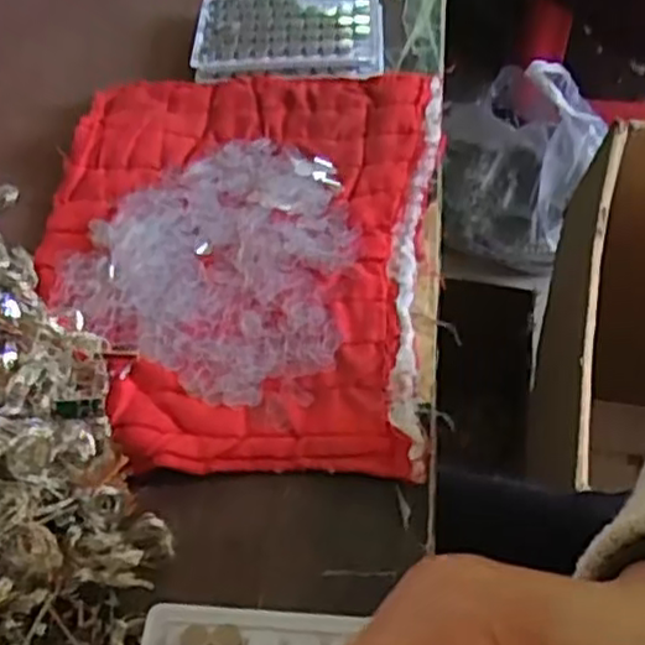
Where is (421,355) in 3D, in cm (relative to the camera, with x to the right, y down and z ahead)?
(5.0, 1.7, 42.6)

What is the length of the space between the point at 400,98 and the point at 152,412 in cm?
27.4

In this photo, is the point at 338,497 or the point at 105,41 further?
the point at 105,41

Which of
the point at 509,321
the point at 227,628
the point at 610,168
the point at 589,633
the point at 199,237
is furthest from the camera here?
the point at 509,321

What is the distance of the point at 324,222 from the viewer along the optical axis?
1.573ft

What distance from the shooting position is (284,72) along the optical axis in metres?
0.577

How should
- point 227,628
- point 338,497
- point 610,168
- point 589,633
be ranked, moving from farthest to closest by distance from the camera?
point 610,168
point 338,497
point 227,628
point 589,633

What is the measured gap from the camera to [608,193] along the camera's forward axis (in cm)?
81.0

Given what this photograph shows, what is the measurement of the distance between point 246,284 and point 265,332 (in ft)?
0.117

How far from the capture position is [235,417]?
1.308 feet

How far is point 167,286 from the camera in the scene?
0.456 metres

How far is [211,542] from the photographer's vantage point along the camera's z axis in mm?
366

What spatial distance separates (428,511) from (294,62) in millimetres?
335

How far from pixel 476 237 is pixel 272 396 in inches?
41.41

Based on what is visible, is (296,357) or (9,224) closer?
(296,357)

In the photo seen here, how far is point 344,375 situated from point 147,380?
0.097 meters

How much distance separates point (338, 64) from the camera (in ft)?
1.884

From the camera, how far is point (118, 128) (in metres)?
0.535

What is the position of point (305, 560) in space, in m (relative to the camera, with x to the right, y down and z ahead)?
(-0.007, 0.102, 0.360)

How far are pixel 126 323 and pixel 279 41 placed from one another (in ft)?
0.833

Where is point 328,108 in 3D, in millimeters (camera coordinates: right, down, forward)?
(4, -141, 555)

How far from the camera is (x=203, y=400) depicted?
0.409 metres

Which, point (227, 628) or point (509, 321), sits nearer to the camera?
point (227, 628)
